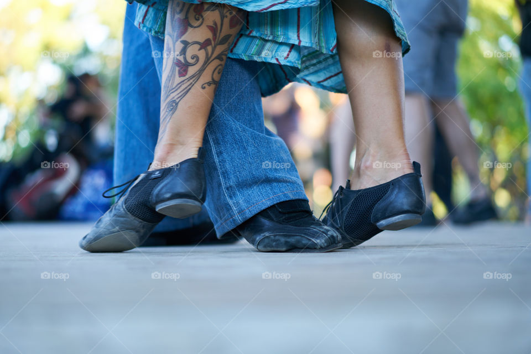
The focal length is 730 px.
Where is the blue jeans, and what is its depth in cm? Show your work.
Location: (225, 142)
Edge pixels: (122, 64), (278, 202)
Size in pixels = √((278 - 122)² + (202 - 64)²) = 208 px
Actual size ≈ 31.9 cm
Distance = focal length × actual size / size in pixels = 730 × 31.9 / 208 = 112.0 cm
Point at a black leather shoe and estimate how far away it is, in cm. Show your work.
Location: (147, 206)
Edge pixels: (82, 248), (203, 170)
Size in pixels = √((203 - 82)² + (248 - 170)²) = 144 px
Actual size ≈ 20.5 cm
Distance = focal length × actual size / size in pixels = 730 × 20.5 / 144 = 103.9 cm
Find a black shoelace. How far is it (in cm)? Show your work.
Location: (118, 186)
Edge pixels: (103, 197), (139, 175)
Size in pixels = √((139 - 103)² + (197 - 175)²) = 42 px
Actual size ≈ 6.3 cm
Distance = focal length × actual size / size in pixels = 730 × 6.3 / 42 = 109.5 cm
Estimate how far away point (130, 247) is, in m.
1.098
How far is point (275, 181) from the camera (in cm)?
110.2
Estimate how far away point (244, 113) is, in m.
1.127
